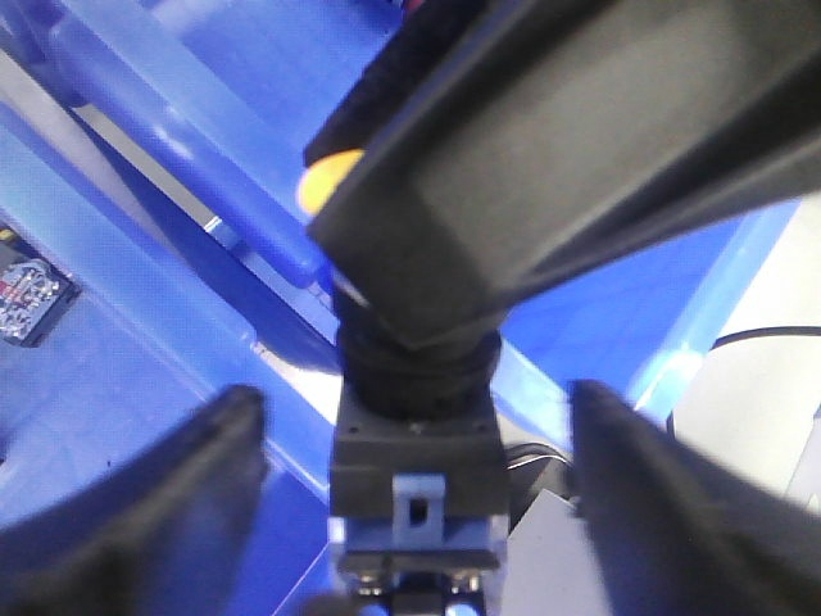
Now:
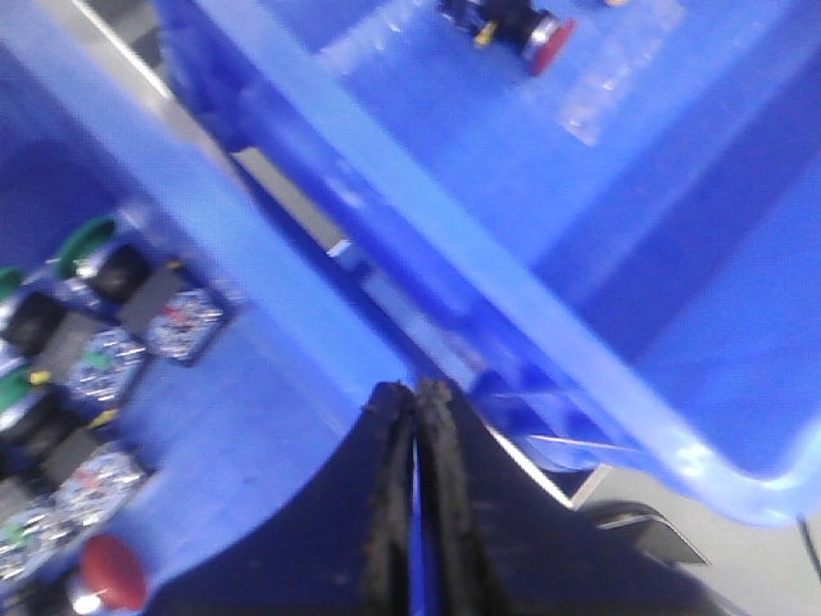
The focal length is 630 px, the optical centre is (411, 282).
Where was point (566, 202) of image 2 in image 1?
hidden
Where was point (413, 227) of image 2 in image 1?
[253, 181]
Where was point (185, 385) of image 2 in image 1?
[30, 366]
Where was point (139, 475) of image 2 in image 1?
out of view
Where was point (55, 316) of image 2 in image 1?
out of view
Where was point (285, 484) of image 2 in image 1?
hidden
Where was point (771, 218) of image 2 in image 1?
hidden
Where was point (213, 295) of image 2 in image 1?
[52, 268]
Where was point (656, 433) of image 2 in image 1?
[507, 380]
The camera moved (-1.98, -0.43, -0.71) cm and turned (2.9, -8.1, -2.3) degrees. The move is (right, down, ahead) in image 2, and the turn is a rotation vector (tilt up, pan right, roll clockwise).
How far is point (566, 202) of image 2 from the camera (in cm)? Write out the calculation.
Match in image 1: hidden, so can't triangulate
Depth by eye ≈ 39.5 cm
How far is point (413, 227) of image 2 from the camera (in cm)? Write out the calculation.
Match in image 1: (253, 181)
Lens distortion: small
With the camera's turn undone = (253, 181) rotated by (-2.9, 8.1, 2.3) degrees = (349, 211)
Parallax in x = 349 − 413 = -64 px
Pixels from centre = 349 − 411 = -62 px
Depth = (focal length × move right − pixels from centre × move ahead) / parallax = (630 × (-1.98) − (-62) × (-0.71)) / (-64) = (-1247.4 − 44.02) / (-64) = -1291.42 / (-64) = 20.2 cm
